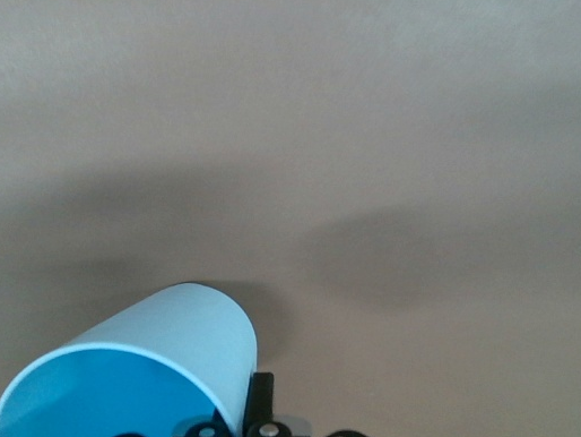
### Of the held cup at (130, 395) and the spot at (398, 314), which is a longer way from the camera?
spot at (398, 314)

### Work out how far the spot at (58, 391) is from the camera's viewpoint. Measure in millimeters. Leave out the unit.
138

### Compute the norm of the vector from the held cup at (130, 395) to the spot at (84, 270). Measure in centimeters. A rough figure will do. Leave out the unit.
18

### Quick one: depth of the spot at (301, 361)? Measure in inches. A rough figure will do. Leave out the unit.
14

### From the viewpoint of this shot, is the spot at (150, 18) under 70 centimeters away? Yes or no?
Yes

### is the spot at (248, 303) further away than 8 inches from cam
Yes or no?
Yes

